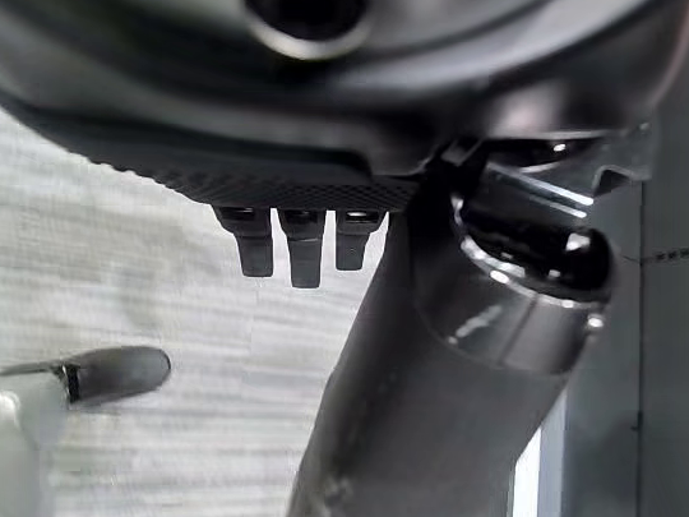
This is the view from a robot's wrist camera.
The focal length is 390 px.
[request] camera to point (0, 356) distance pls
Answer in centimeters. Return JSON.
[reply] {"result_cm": 48.0}
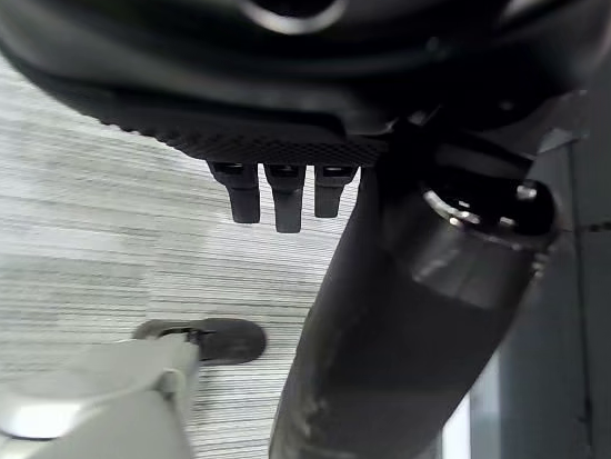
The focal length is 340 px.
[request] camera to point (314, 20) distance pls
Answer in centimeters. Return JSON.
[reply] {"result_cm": 5.1}
